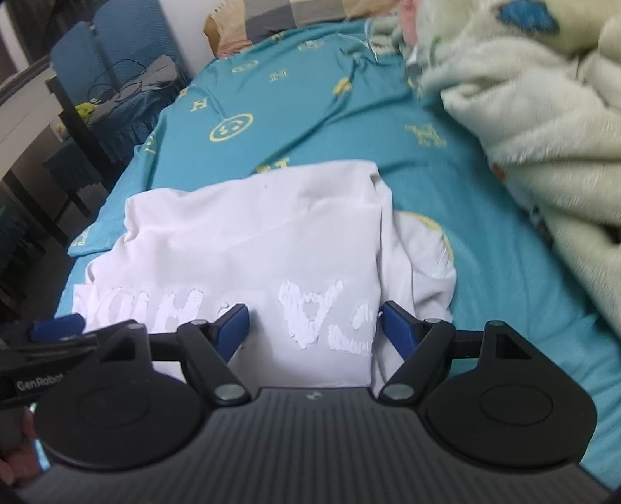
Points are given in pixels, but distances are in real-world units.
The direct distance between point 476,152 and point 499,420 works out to 348 mm.
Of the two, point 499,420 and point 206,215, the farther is point 206,215.
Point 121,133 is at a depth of 913 mm.
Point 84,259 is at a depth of 329 mm.
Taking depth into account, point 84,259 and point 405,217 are 435 mm apart.
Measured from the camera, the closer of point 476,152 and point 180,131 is point 476,152.
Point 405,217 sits 236 mm from the camera.
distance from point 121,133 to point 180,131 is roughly 707 mm
